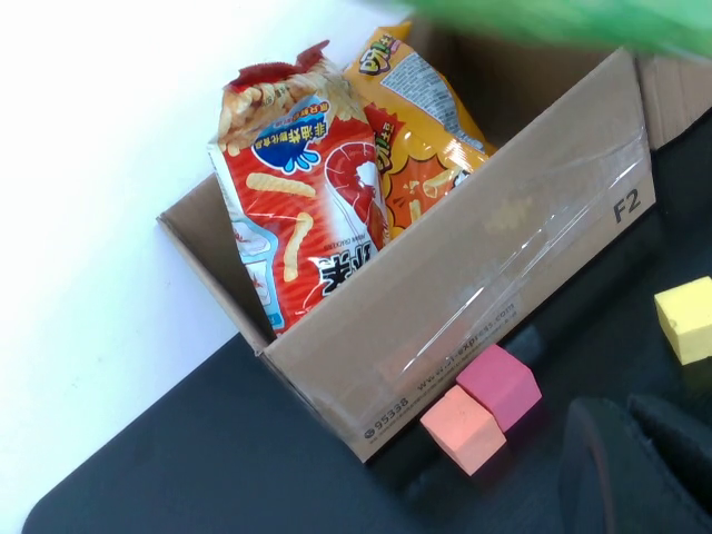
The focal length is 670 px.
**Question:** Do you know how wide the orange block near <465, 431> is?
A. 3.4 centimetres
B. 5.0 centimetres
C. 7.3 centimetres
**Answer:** B.

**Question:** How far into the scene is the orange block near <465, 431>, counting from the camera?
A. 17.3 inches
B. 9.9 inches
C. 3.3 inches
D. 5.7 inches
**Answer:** A.

